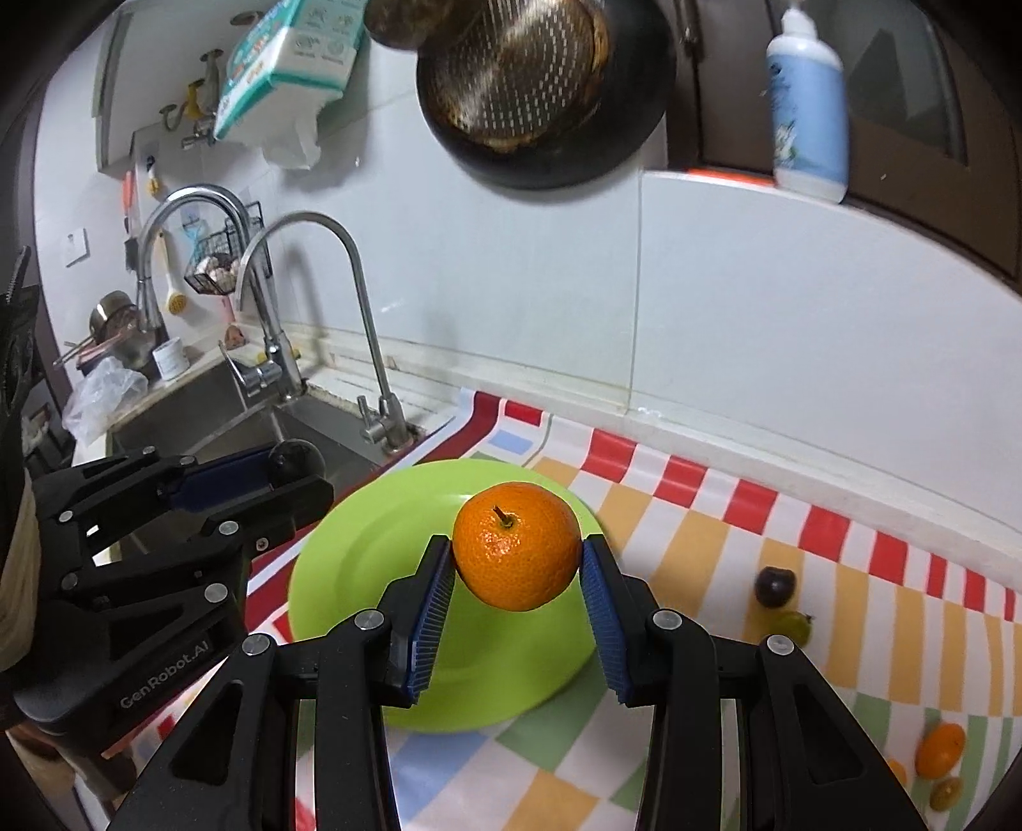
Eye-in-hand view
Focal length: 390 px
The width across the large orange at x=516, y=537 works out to 3.7 centimeters.
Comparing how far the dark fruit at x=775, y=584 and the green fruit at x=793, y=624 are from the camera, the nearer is the green fruit.
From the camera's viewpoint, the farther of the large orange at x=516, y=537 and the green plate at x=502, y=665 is the green plate.
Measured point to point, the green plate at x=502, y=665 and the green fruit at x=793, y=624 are 18.0 centimeters apart.
